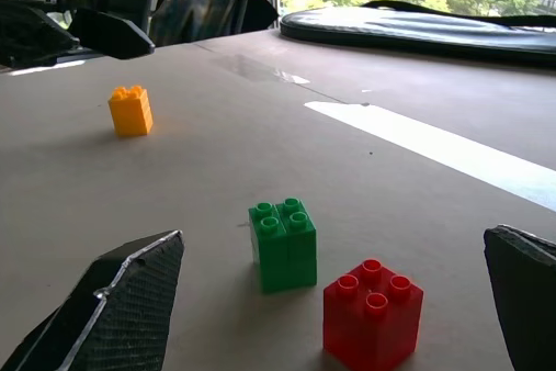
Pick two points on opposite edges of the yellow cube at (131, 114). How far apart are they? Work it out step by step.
Real size: about 4.6 cm
Endpoints: (126, 87), (136, 136)
Apparent size = sqrt((136 - 126)^2 + (136 - 87)^2) = 50 px
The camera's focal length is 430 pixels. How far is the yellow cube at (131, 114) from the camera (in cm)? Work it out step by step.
Depth = focal length * real size / apparent size = 430 * 4.6 / 50 = 39.6 cm
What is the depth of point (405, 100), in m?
0.47
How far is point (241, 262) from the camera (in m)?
0.26
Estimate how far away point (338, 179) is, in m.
0.33
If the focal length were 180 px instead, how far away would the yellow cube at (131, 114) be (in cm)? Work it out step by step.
Depth = focal length * real size / apparent size = 180 * 4.6 / 50 = 16.6 cm
